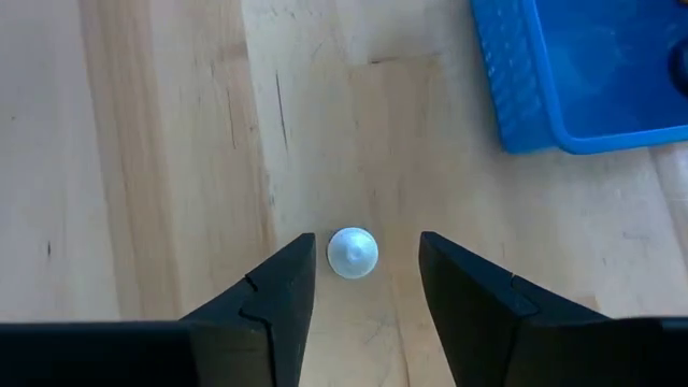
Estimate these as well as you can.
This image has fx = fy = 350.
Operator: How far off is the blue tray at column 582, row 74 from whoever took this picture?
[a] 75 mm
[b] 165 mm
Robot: [b] 165 mm
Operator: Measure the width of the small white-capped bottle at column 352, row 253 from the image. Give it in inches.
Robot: 0.7 in
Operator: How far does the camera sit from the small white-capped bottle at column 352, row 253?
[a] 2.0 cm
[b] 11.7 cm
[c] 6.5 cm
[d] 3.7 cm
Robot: [b] 11.7 cm
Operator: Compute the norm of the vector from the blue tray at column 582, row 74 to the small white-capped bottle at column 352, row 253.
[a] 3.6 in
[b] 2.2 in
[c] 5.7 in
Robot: [c] 5.7 in
